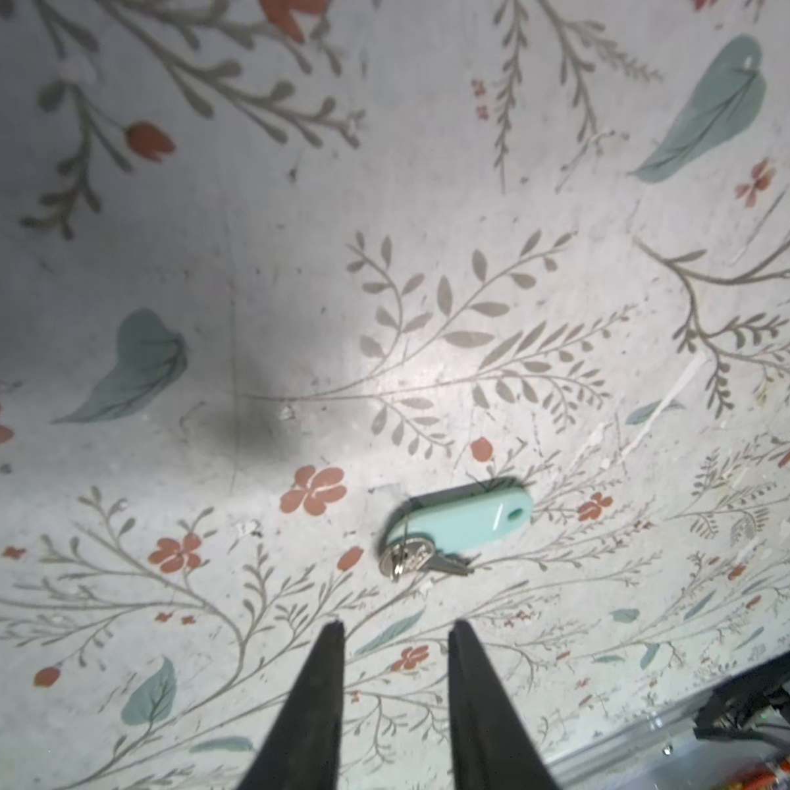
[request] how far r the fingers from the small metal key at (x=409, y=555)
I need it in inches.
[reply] 1.8 in.
